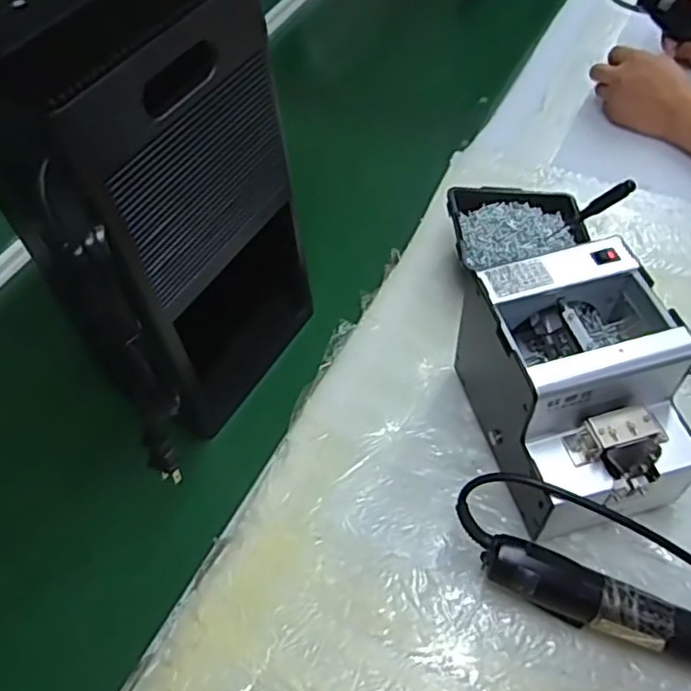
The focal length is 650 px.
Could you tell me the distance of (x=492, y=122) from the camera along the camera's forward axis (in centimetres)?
87.5

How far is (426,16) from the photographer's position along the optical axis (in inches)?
56.25

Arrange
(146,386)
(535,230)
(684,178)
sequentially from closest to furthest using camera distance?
(146,386)
(535,230)
(684,178)

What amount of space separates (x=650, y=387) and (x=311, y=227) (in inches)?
18.25

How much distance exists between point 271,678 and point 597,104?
2.591 ft

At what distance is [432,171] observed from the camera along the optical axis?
82.1cm

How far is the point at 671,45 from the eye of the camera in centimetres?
90.9

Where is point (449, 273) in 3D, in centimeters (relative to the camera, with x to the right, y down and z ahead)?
(11.1, -7.7, 70.2)

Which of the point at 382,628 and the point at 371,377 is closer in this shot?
the point at 382,628

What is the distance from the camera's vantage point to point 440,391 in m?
0.610

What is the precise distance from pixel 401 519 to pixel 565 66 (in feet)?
2.384

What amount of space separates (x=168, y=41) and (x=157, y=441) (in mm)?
270

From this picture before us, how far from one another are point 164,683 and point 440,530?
24.2cm

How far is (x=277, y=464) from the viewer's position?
0.572 meters

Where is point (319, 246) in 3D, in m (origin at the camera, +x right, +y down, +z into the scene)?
(-0.032, -0.119, 0.788)

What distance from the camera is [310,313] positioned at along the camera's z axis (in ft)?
2.231

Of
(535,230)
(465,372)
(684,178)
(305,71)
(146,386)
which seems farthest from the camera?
(305,71)

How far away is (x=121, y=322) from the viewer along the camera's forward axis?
421 mm

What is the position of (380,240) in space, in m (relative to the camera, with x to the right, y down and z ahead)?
(0.040, -0.121, 0.763)

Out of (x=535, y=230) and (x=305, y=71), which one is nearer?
(x=535, y=230)

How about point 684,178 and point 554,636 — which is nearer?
point 554,636

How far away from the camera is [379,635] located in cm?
48.2

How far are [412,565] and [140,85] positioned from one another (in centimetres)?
39.6
